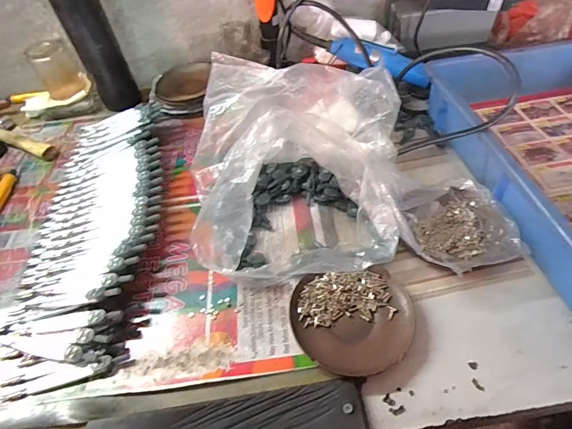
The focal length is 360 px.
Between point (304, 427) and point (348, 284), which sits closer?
point (304, 427)

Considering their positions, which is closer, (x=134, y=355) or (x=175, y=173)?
(x=134, y=355)

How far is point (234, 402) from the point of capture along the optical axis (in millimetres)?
312

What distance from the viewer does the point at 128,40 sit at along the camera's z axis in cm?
62.3

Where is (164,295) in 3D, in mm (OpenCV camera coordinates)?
(-129, 86, 394)

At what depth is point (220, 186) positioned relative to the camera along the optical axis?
0.432 m

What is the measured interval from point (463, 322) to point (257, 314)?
201 mm

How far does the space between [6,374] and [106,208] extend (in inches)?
7.33

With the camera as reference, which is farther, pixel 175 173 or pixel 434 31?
pixel 434 31

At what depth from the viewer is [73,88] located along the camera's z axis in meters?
0.651

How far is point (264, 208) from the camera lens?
0.460 meters

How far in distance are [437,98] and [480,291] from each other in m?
0.276

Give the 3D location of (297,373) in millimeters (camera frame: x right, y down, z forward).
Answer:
(10, 142, 327)

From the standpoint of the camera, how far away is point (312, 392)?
309 mm

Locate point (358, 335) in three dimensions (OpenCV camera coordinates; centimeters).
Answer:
(6.8, 11.3, 34.1)

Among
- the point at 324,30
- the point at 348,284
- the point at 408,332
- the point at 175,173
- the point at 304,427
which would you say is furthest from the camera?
the point at 324,30

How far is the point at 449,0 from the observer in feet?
1.822

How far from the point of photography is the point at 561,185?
1.437 ft

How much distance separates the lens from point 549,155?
0.471 meters

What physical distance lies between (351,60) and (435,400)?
481 millimetres

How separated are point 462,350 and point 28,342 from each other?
41.0cm

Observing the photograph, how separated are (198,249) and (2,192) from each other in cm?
33.8

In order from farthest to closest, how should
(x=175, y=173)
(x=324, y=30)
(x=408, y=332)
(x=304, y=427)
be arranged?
(x=324, y=30) > (x=175, y=173) > (x=408, y=332) > (x=304, y=427)
